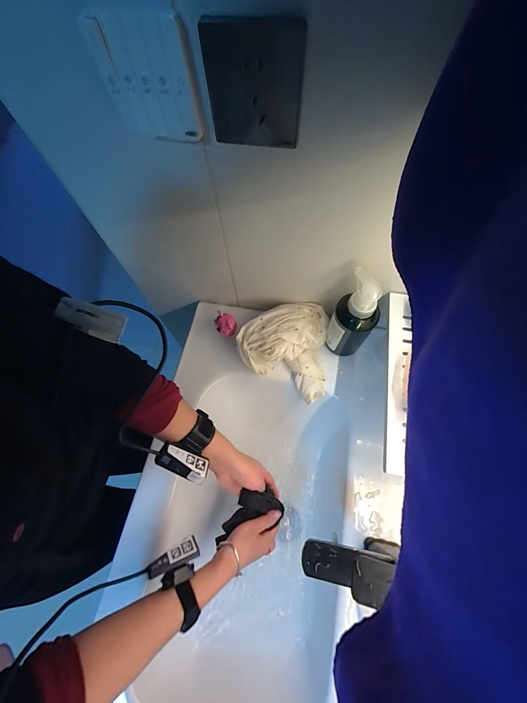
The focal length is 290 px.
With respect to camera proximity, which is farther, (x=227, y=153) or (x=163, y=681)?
(x=163, y=681)

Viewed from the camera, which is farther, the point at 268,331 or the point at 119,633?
the point at 268,331

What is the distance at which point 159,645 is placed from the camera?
33.8 centimetres

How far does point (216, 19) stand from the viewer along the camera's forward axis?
0.23m

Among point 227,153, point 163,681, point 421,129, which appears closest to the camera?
point 421,129

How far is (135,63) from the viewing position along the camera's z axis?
0.833ft

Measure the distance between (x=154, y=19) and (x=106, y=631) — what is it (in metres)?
0.60

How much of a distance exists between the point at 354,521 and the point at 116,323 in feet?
1.53

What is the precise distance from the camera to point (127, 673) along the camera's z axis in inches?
12.03

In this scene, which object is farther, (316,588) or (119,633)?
(316,588)

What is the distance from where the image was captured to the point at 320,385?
1.796 ft

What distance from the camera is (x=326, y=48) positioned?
21.5cm

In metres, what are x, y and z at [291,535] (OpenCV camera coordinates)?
(0.055, 0.362, 0.572)

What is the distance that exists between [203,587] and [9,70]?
63.9cm

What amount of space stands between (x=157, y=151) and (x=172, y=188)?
5.1 cm

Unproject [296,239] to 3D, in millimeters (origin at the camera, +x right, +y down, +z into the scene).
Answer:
(52, -178, 460)

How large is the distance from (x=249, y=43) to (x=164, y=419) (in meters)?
0.41

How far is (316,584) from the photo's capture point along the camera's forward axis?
522 mm

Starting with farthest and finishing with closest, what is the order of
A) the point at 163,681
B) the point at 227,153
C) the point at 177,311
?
the point at 177,311 > the point at 163,681 > the point at 227,153

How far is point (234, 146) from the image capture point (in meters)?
0.30

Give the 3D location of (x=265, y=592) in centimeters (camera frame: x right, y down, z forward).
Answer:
(0.4, 43.8, 52.8)

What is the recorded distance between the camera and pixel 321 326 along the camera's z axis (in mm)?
542

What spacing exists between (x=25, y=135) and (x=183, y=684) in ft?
2.60
